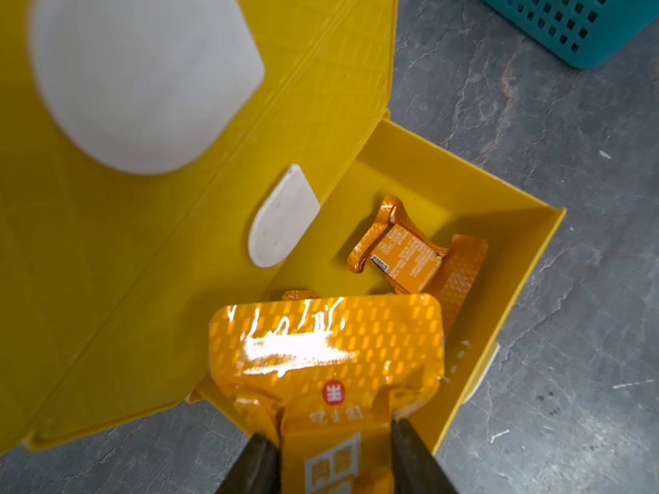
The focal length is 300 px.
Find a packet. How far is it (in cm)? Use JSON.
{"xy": [421, 267], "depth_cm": 20.5}
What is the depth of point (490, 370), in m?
0.204
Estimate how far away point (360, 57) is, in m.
0.118
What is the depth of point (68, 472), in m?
0.229
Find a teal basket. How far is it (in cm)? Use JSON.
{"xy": [583, 22], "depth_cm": 20.8}
